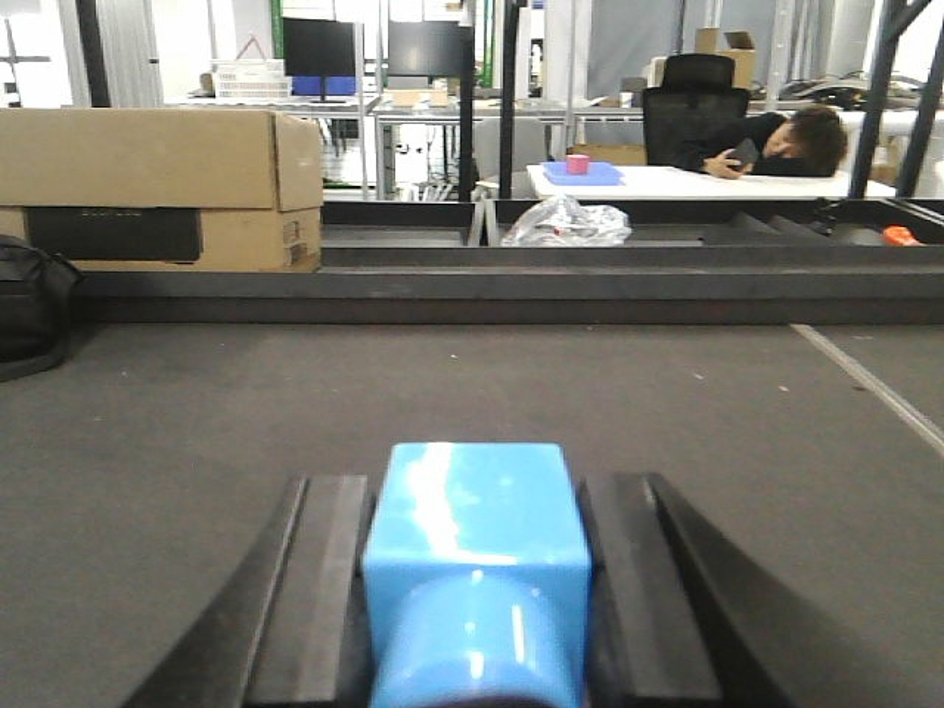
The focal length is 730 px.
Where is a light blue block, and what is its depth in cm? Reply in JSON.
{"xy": [477, 553], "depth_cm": 8.8}
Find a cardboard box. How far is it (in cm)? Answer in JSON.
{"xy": [198, 158], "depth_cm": 98.3}
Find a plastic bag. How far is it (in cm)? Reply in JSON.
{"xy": [555, 221], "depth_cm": 176.1}
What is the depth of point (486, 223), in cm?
175.0
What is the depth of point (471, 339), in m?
0.977
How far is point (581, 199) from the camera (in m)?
2.050
